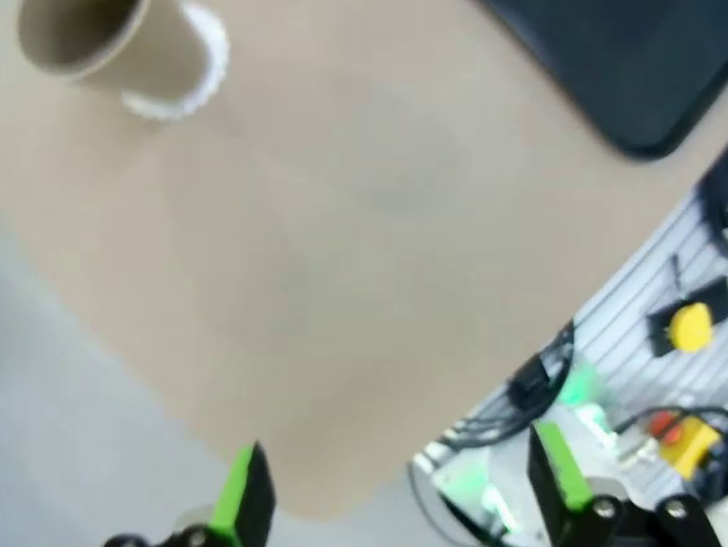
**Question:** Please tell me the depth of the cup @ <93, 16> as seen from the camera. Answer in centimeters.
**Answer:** 24.2 centimetres

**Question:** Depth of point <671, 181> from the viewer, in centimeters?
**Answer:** 36.3 centimetres

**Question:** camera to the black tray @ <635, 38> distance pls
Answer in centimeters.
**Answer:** 34.2 centimetres

